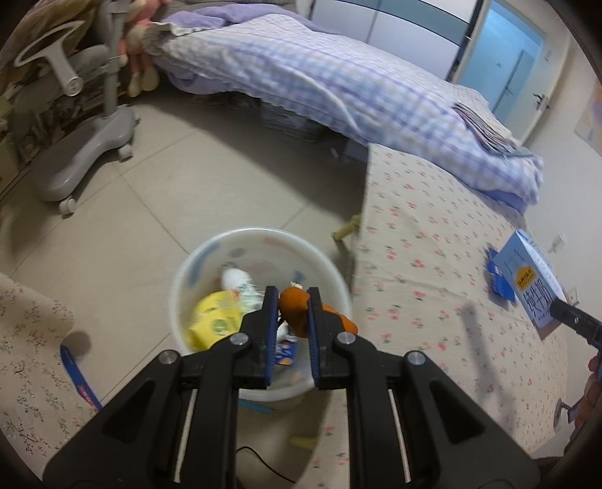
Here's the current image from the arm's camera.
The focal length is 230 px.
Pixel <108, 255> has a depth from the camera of 49.9 cm.
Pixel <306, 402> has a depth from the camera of 41.1 cm.
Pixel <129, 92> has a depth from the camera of 89.4 cm.
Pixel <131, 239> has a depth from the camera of 54.1 cm.
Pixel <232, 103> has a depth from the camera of 100.6 cm.
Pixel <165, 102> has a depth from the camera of 100.0 cm.
